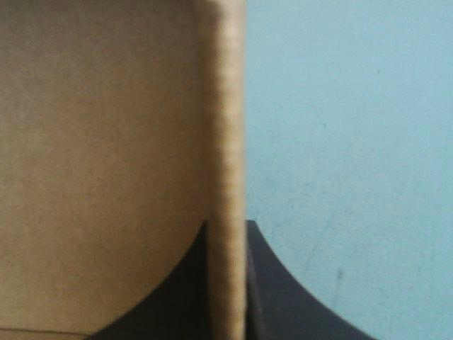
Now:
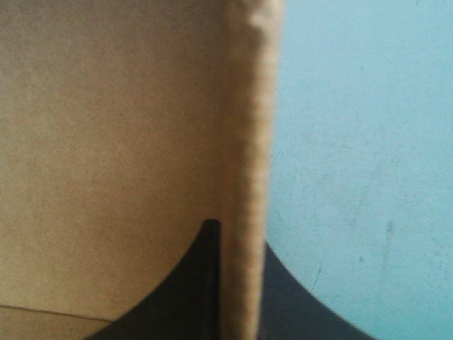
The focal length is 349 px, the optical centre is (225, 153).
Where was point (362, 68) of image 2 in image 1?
[324, 125]
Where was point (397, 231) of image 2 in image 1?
[346, 279]
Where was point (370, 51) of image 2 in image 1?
[333, 111]
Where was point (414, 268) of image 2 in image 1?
[360, 315]
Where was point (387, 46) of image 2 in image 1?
[348, 108]
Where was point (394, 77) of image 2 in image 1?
[353, 136]
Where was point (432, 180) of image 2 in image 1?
[382, 233]
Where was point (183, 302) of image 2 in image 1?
on the gripper
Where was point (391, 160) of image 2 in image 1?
[345, 210]
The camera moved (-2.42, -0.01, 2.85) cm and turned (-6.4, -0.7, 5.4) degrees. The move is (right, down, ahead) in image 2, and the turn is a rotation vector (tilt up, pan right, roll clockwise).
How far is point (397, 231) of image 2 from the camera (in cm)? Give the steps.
In image 1: (346, 279)
Lens distortion: small
Without the rotation = (346, 279) rotated by (6.4, 0.7, -5.4) degrees = (356, 225)
Parallax in x = 356 - 397 = -41 px
Pixels from centre = 356 - 225 = 131 px
Depth = (focal length × move right - pixels from centre × move ahead) / parallax = (349 × (-2.42) - 131 × 2.85) / (-41) = (-844.58 - 373.35) / (-41) = -1217.93 / (-41) = 29.7 cm
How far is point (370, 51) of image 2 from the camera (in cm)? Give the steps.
In image 1: (333, 111)
Lens distortion: small
Without the rotation = (333, 111) rotated by (6.4, 0.7, -5.4) degrees = (334, 60)
Parallax in x = 334 - 370 = -36 px
Pixels from centre = 334 - 225 = 109 px
Depth = (focal length × move right - pixels from centre × move ahead) / parallax = (349 × (-2.42) - 109 × 2.85) / (-36) = (-844.58 - 310.65) / (-36) = -1155.23 / (-36) = 32.1 cm
